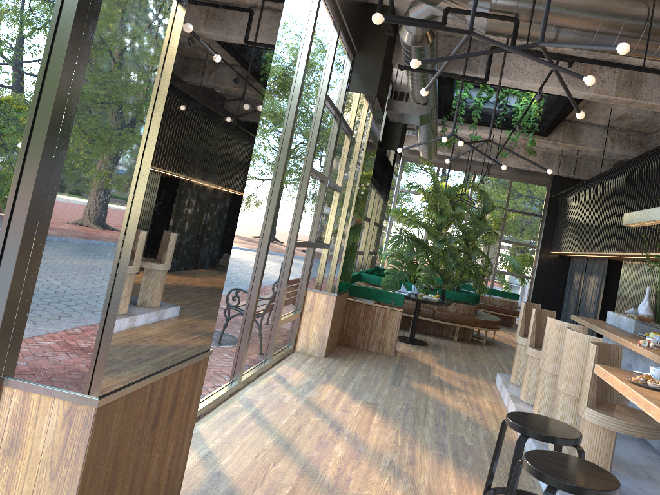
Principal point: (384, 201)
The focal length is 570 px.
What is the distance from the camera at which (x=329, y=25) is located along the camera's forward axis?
19.5ft

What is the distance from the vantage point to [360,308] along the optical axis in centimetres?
793

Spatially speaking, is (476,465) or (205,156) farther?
(476,465)

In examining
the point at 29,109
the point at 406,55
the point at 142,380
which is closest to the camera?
the point at 29,109

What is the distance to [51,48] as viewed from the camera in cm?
211

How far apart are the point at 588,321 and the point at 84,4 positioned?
6.31 metres

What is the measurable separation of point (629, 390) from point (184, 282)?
220cm

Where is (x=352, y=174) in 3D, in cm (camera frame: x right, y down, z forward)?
(-39, -34, 708)

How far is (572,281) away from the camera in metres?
13.8

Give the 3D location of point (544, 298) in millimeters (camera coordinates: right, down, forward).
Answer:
(4058, 2462, 14525)

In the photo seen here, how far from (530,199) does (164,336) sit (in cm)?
1340

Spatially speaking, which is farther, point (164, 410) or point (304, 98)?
point (304, 98)

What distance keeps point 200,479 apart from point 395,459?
1444 millimetres

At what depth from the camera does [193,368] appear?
2879mm

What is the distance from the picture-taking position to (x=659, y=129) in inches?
408

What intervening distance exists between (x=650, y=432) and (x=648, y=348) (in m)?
1.59

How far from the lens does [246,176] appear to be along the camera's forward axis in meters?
3.12

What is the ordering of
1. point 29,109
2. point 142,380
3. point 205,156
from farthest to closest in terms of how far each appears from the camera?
point 205,156, point 142,380, point 29,109

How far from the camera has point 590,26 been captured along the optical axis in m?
4.84

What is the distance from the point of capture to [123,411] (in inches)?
88.4

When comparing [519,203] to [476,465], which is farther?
[519,203]

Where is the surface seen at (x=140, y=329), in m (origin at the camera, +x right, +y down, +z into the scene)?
(-0.96, 0.50, 2.26)

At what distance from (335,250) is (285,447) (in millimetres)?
3265
